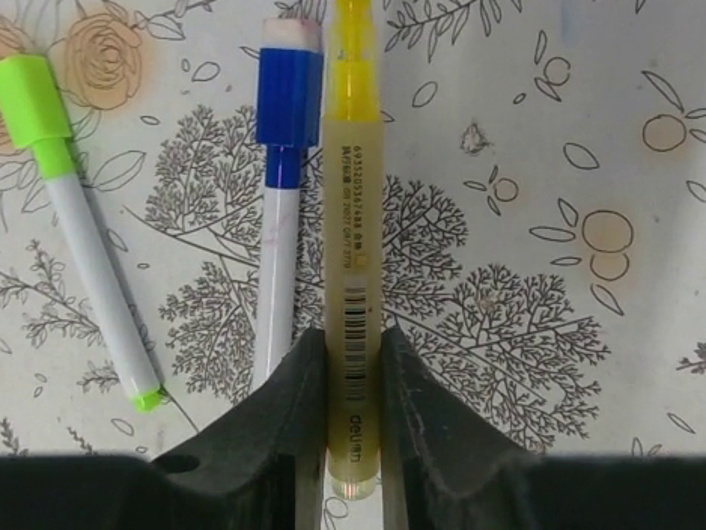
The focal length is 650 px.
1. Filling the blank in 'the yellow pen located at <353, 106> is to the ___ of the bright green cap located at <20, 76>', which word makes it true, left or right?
Right
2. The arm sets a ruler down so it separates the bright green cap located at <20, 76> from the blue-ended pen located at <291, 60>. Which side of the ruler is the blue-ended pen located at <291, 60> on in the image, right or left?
Right
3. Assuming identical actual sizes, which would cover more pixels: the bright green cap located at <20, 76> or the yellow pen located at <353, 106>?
The yellow pen
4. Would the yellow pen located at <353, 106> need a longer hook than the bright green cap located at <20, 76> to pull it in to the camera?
No
